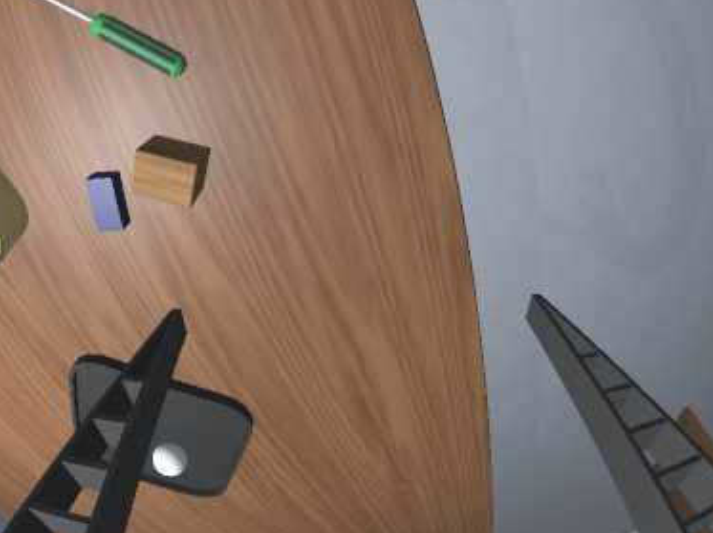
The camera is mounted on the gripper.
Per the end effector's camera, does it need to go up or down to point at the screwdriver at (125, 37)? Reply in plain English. Up, toward the screwdriver at (125, 37).
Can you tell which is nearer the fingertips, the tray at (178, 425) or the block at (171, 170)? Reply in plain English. Pretty sure it's the block.
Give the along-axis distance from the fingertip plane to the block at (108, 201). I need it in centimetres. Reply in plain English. 16.1 centimetres ahead.
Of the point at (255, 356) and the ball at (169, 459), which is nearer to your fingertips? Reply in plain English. It would be the point at (255, 356).
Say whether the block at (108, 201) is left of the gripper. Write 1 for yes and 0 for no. 1
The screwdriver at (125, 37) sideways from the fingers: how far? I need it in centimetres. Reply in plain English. From here, 13.2 centimetres left.
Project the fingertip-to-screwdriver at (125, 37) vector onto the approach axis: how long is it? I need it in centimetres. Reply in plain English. Around 15.8 centimetres to go.
